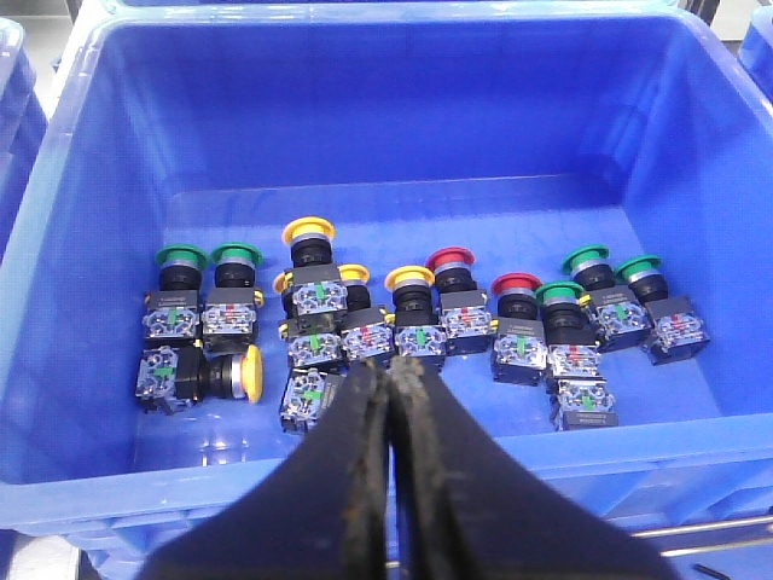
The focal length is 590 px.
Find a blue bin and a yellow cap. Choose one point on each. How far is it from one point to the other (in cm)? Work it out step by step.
Blue bin: pixel (522, 133), depth ~ 50.9 cm
Yellow cap: pixel (309, 224), depth ~ 42.6 cm
Difference in the image plane ~ 19.1 cm
Depth difference = 50.9 - 42.6 = 8.3 cm
Distance = sqrt(difference in the image plane**2 + depth difference**2) = sqrt(19.1**2 + 8.3**2) = 20.8 cm
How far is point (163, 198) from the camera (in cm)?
49.0
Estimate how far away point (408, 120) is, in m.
0.48
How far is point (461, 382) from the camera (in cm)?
42.3
